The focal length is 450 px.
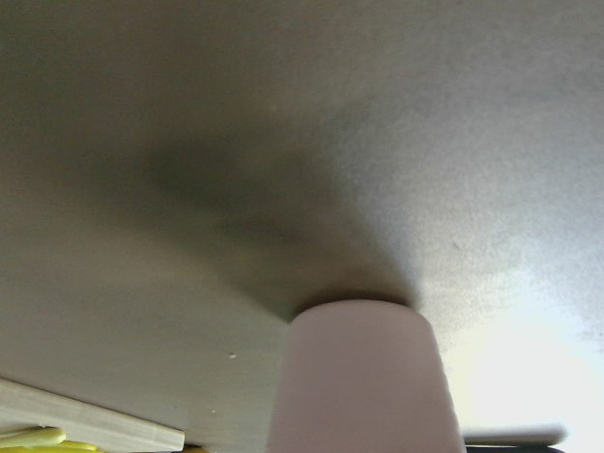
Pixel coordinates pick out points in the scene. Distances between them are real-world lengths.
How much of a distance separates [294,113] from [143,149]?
35mm

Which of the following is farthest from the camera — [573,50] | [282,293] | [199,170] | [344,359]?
[282,293]

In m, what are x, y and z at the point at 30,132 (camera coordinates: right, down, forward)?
(-0.058, -0.020, 0.095)

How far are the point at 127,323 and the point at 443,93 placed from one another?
0.522 ft

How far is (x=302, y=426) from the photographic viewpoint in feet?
0.385

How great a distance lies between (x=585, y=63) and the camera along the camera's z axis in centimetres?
7.9

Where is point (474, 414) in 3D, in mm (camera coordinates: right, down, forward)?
(132, 144, 342)

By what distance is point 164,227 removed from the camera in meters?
0.126

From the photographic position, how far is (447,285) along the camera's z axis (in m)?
0.154

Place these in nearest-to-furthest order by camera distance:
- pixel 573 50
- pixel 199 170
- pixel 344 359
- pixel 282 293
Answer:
pixel 573 50 < pixel 199 170 < pixel 344 359 < pixel 282 293

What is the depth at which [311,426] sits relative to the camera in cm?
11.6

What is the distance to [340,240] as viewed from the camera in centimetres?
13.1

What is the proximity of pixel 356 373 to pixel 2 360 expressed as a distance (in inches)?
8.36

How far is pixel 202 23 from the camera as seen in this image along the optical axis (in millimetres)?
73

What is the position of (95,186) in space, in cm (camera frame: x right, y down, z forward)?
(-5.1, -1.0, 11.1)

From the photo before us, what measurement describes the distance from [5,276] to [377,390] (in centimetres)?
12.9

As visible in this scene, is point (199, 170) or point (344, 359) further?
point (344, 359)

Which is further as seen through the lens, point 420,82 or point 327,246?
point 327,246

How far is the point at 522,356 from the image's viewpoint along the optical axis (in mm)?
221

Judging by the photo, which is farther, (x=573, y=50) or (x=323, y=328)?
(x=323, y=328)

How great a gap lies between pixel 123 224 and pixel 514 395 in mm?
272

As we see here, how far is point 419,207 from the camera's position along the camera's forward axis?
0.116 meters

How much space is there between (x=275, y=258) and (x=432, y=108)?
0.071 m
